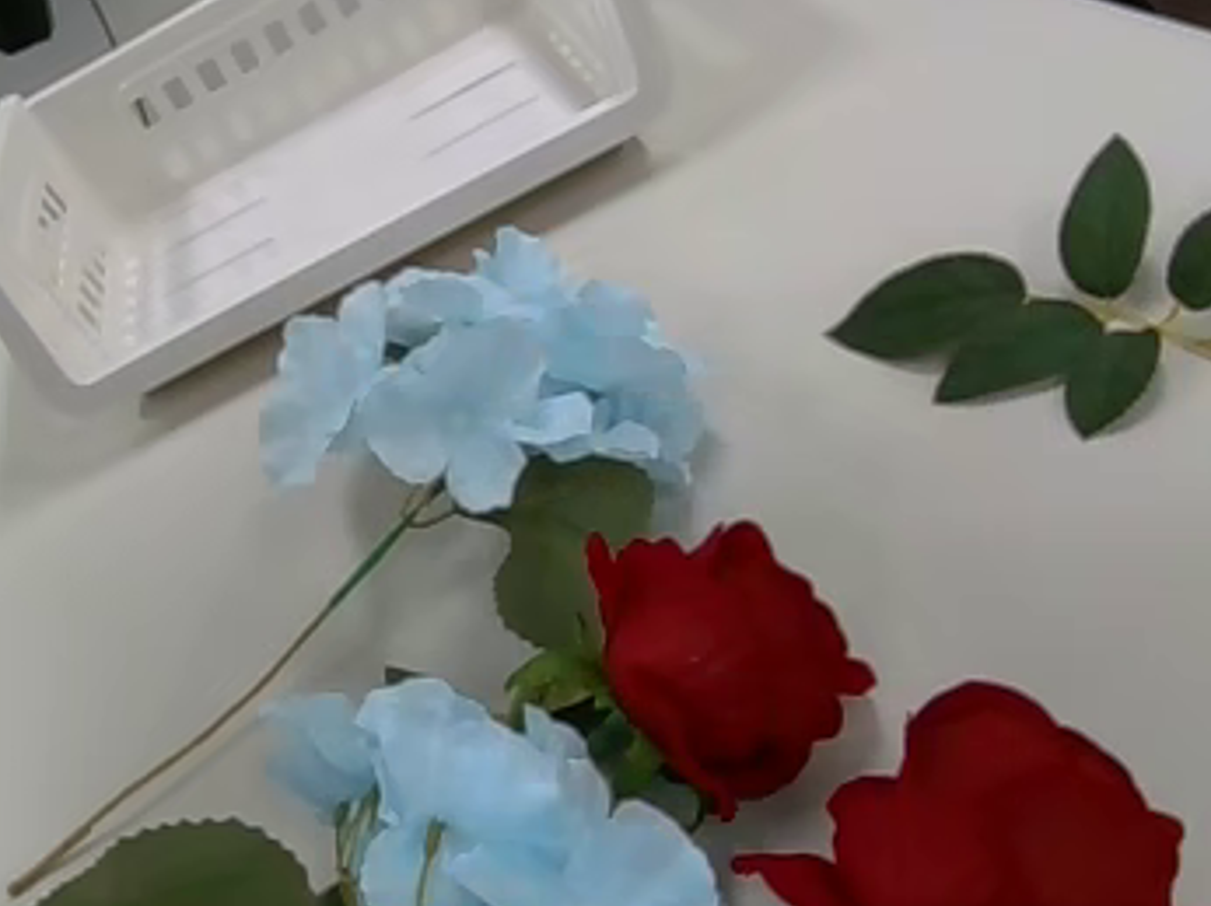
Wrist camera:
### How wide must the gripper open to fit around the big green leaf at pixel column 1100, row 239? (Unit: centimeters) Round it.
About 3 centimeters, judging by the image.

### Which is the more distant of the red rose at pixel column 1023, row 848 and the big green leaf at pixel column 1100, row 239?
The big green leaf is the more distant one.

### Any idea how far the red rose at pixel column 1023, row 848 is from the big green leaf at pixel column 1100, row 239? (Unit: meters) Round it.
Roughly 0.27 meters in a straight line.

